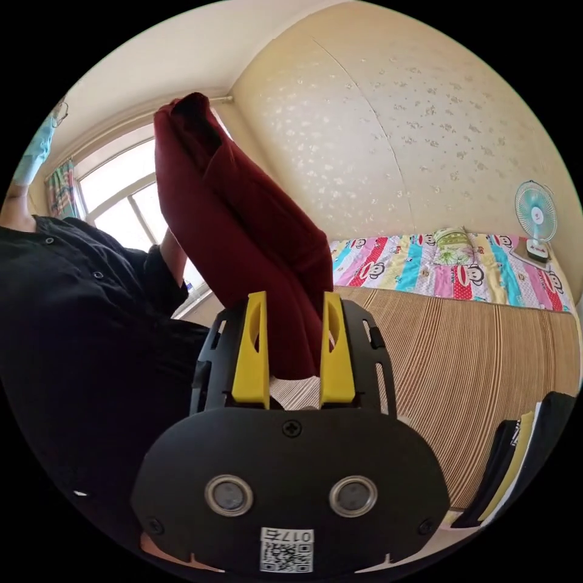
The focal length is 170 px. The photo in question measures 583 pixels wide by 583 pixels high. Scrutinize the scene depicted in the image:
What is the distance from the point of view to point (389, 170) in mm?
1130

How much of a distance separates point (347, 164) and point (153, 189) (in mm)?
2157

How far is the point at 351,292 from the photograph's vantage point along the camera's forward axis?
44.55 inches

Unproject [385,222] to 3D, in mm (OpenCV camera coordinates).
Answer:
(994, -757, 1486)

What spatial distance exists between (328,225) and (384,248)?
827mm

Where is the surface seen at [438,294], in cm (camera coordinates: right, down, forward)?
(84.5, -1.2, 74.7)

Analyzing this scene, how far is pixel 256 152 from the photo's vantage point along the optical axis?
1776mm

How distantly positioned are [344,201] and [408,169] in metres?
0.780

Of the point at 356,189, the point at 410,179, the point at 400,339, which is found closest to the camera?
the point at 400,339

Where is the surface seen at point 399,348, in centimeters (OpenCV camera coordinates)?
(49.5, 23.1, 64.6)

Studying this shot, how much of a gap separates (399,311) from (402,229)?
1.093 metres

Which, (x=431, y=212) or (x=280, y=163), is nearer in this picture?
(x=431, y=212)

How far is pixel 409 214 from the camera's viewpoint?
126.2 centimetres

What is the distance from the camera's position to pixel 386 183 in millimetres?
1226

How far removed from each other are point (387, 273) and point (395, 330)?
543mm

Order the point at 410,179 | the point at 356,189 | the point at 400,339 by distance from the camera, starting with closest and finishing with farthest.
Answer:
the point at 400,339 → the point at 410,179 → the point at 356,189

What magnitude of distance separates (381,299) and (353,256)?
73.9 cm

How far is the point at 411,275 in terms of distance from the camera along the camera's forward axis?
0.975 m

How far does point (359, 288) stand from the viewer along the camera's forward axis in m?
1.122

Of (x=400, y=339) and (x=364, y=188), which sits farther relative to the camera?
(x=364, y=188)

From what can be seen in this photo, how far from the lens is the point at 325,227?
204.3 centimetres

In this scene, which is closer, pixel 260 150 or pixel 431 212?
pixel 431 212

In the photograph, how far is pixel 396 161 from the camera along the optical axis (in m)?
1.030
